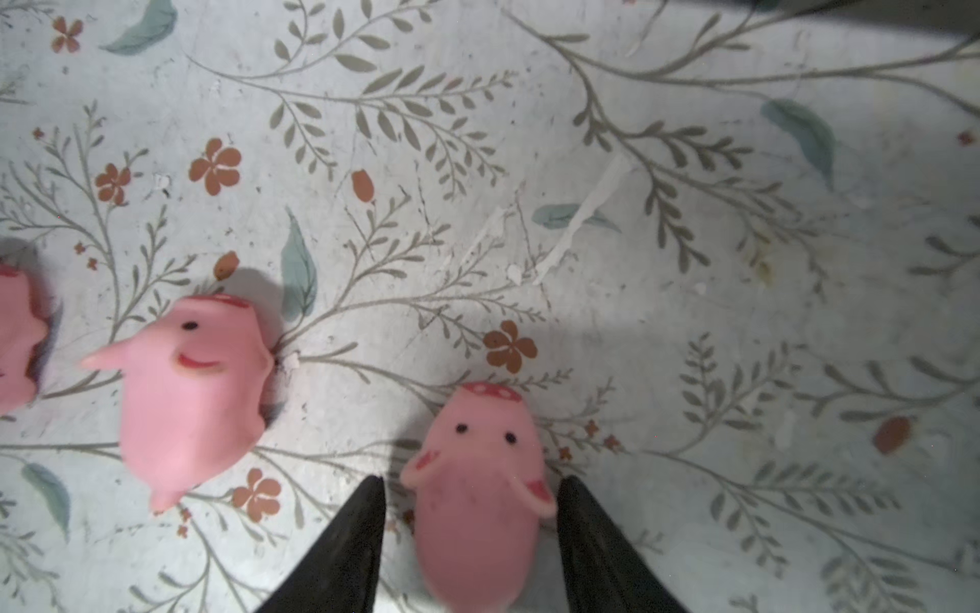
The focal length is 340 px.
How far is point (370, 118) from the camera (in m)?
0.103
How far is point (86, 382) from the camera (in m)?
0.111
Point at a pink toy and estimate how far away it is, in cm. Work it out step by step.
Location: (474, 475)
Opposite edges: (415, 512), (545, 483)
Apparent span = sqrt((545 - 415)^2 + (512 - 483)^2) = 133 px
True span ≈ 3.0 cm
Depth = focal length * true span / apparent span = 340 * 3.0 / 133 = 7.7 cm
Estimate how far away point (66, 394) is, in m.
0.112
